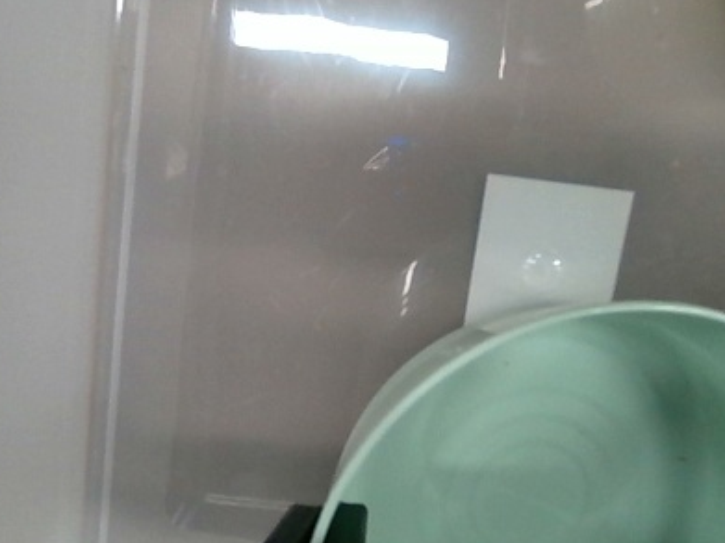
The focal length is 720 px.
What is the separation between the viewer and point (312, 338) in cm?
18.5

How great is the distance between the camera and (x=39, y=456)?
19.3 centimetres

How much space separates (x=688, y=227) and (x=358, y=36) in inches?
3.59

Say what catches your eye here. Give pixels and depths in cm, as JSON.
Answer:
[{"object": "bowl", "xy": [635, 516], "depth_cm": 18.1}]

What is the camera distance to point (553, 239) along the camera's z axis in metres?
0.176

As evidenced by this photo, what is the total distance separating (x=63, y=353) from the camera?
0.185m

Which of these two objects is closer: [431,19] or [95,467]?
[431,19]

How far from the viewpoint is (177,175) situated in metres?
0.178

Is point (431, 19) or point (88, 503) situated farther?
point (88, 503)

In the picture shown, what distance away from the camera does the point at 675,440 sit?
0.174 meters

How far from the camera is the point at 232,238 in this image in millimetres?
181

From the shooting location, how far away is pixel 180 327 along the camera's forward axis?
186mm

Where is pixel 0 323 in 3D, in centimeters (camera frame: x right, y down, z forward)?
(-9.4, 1.4, 18.6)

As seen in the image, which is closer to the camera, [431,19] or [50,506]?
[431,19]

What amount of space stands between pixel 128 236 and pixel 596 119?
0.385 ft

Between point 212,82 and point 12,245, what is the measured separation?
66 mm

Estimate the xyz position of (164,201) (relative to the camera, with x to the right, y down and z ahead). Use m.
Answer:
(-0.049, -0.017, 0.179)

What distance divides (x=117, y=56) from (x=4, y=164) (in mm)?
40
